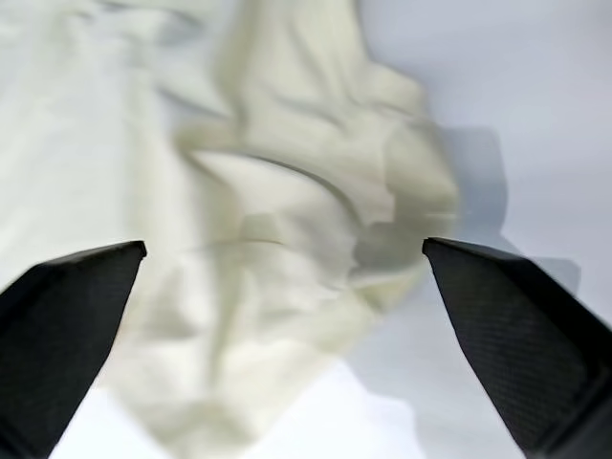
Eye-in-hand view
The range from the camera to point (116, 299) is 85 mm.
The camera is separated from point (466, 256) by 76 mm.
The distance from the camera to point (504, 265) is 63 mm.
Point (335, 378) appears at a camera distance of 127 mm.
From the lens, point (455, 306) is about 82 mm away.
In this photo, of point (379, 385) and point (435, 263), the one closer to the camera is point (435, 263).
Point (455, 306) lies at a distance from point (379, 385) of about 60 mm.
